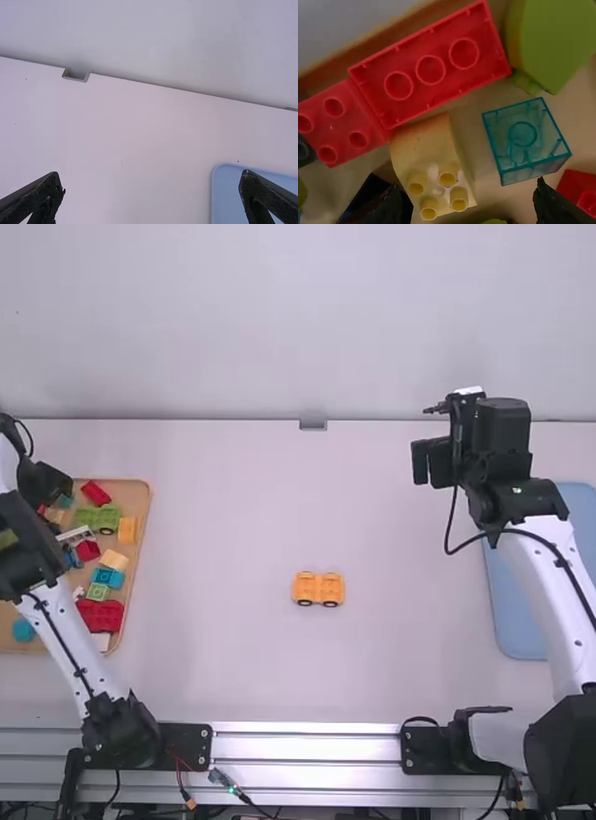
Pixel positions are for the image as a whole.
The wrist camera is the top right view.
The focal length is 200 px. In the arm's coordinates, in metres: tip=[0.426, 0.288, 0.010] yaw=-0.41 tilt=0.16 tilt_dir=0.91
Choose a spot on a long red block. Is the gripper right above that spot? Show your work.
Long red block: pixel (430, 68)
Where the gripper would land: (464, 184)
Gap right in the image ≈ -0.014 m
Gap up in the image ≈ 0.058 m
Image right, in the arm's axes = (cos(yaw), sin(yaw)) = (cos(-0.41), sin(-0.41)) = (0.917, -0.399)
Image up, in the arm's axes = (-sin(yaw), cos(yaw)) = (0.399, 0.917)
Move = gap right · image right + gap up · image up = -0.014 · (0.917, -0.399) + 0.058 · (0.399, 0.917) = (0.010, 0.059) m
New position = tip + move = (0.426, 0.288) + (0.010, 0.059) = (0.436, 0.347) m
Distance to move = √(0.010² + 0.059²) = 0.060 m
Lined up (within 0.02 m)? 0.060 ≥ 0.02, so no
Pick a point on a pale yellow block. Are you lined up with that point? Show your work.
Pale yellow block: pixel (432, 162)
Where the gripper would land: (464, 184)
Gap right in the image ≈ -0.016 m
Gap up in the image ≈ 0.014 m
Image right, in the arm's axes = (cos(yaw), sin(yaw)) = (cos(-0.41), sin(-0.41)) = (0.917, -0.399)
Image up, in the arm's axes = (-sin(yaw), cos(yaw)) = (0.399, 0.917)
Move = gap right · image right + gap up · image up = -0.016 · (0.917, -0.399) + 0.014 · (0.399, 0.917) = (-0.009, 0.019) m
New position = tip + move = (0.426, 0.288) + (-0.009, 0.019) = (0.417, 0.307) m
Distance to move = √((-0.009)² + 0.019²) = 0.021 m
Lined up (within 0.02 m)? 0.021 ≥ 0.02, so no
